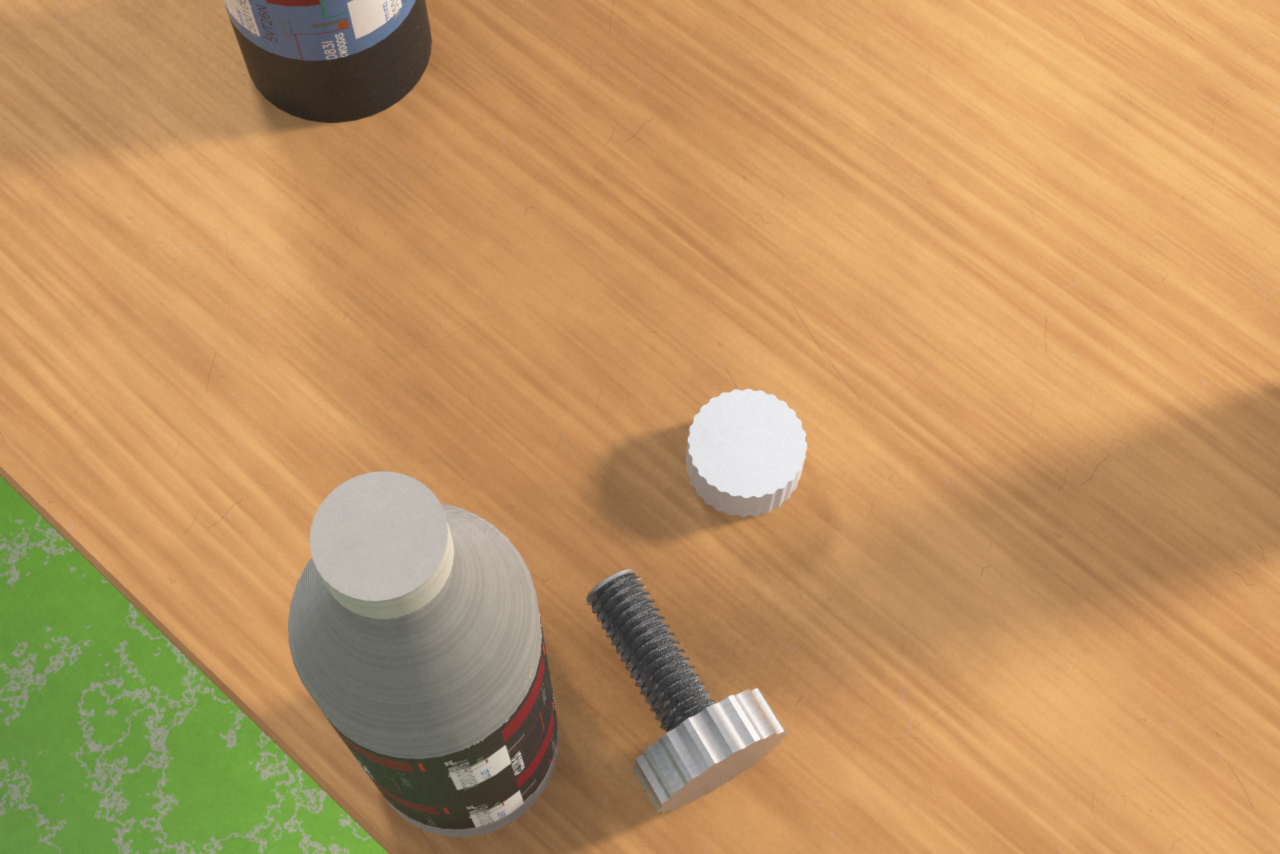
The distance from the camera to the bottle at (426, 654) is 36cm.
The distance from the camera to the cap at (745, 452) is 54cm.
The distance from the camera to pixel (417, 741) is 38cm.
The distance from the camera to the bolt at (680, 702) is 49cm.
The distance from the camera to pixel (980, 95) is 63cm.
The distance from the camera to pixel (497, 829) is 51cm.
